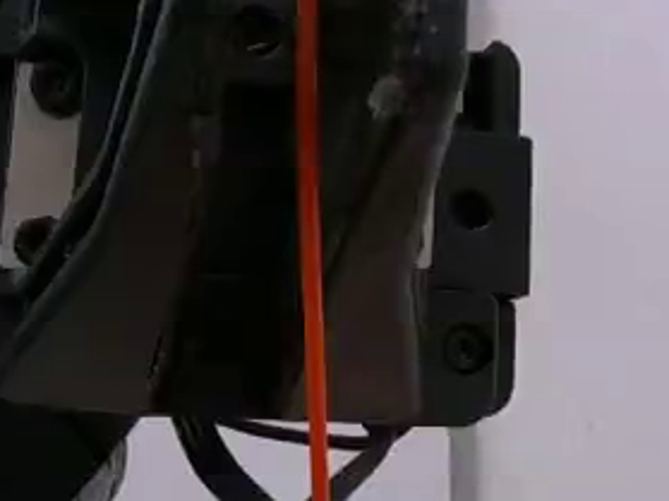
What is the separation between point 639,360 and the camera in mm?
721

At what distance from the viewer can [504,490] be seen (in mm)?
893

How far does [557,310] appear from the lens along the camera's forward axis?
818 mm

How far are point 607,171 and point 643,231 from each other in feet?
0.209

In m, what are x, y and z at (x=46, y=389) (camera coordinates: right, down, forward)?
(-0.037, 0.018, 0.119)

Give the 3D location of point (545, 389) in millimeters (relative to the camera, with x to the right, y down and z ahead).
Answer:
(187, 123, 834)

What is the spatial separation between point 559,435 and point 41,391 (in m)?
0.748

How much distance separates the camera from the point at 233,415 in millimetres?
132

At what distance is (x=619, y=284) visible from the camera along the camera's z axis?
74.1 cm

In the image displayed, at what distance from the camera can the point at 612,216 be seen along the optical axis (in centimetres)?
75.0

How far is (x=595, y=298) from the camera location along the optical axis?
770mm

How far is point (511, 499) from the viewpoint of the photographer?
884 millimetres

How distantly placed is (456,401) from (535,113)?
28.32 inches

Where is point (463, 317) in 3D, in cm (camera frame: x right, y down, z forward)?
(2.2, 1.1, 15.9)

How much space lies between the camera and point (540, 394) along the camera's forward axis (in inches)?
33.15
